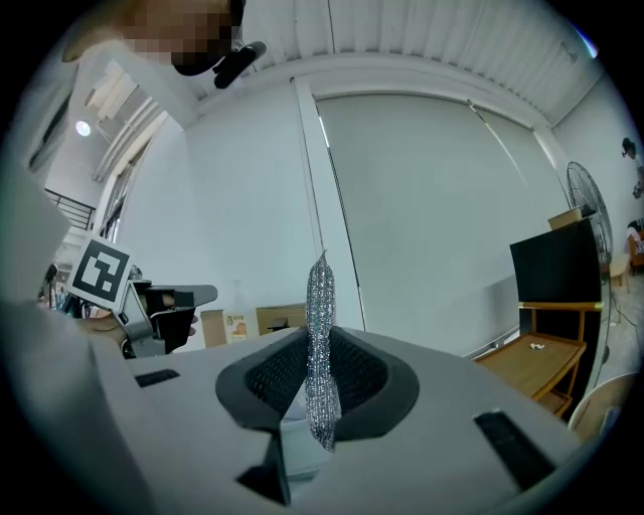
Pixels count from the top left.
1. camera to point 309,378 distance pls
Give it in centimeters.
9.1
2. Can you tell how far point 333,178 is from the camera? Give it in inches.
22.8
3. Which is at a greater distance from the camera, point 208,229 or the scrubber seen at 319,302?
point 208,229
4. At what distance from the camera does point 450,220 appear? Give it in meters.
0.675
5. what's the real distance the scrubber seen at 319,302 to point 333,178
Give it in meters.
0.587
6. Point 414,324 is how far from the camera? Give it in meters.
0.618
